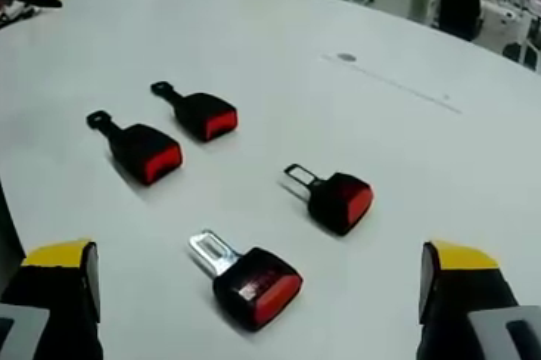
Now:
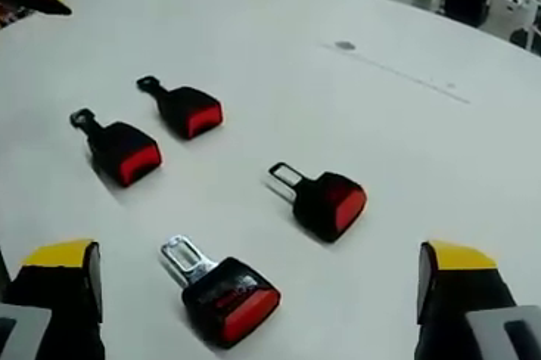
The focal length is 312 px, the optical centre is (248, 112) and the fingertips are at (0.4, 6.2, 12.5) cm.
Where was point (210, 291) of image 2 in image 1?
[240, 278]
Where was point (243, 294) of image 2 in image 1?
[271, 280]
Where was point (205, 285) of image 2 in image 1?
[235, 273]
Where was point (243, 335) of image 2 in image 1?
[271, 318]
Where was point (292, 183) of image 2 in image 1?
[306, 183]
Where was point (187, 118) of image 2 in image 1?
[205, 122]
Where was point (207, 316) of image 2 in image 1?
[237, 301]
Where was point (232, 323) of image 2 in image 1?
[261, 307]
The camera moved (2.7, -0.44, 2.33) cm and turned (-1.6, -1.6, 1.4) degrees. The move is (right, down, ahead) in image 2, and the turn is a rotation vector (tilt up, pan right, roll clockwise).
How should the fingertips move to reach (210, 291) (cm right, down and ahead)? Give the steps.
Same point in image 1: (240, 278)
Lens distortion: too large to triangulate
Estimated depth ~ 17.3 cm
Right of the camera ~ -2.4 cm
Down from the camera ~ 11.4 cm
Offset = (right, down, depth) - fingertips = (-2.4, 11.4, 17.3) - (0.4, 6.2, 12.5) = (-2.8, 5.2, 4.8) cm
If I closed now, would that point be between the fingertips? no
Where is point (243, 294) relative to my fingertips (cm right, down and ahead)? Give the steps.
Same point in image 1: (271, 280)
Lens distortion: too large to triangulate
Estimated depth ~ 17.2 cm
Right of the camera ~ -0.3 cm
Down from the camera ~ 11.4 cm
Offset = (right, down, depth) - fingertips = (-0.3, 11.4, 17.2) - (0.4, 6.2, 12.5) = (-0.7, 5.2, 4.7) cm
If I closed now, would that point be between the fingertips? no
